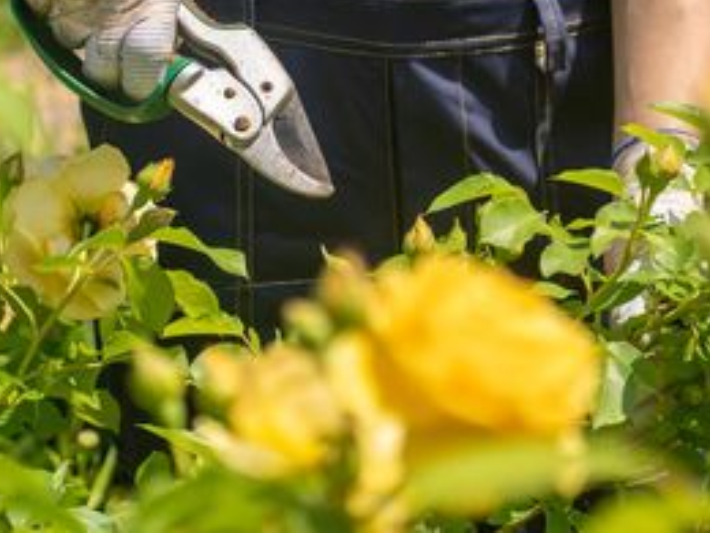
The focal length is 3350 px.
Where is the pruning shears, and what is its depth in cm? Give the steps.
Pixel: (208, 94)
Endpoints: (12, 12), (318, 143)
Size in the image = sqrt((318 - 12)^2 + (143 - 12)^2) = 333 px
Physical size ≈ 20.9 cm
Depth = focal length * physical size / size in the image = 3350 * 20.9 / 333 = 210.3 cm
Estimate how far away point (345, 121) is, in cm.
231.9
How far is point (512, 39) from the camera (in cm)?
233.0
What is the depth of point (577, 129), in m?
2.385
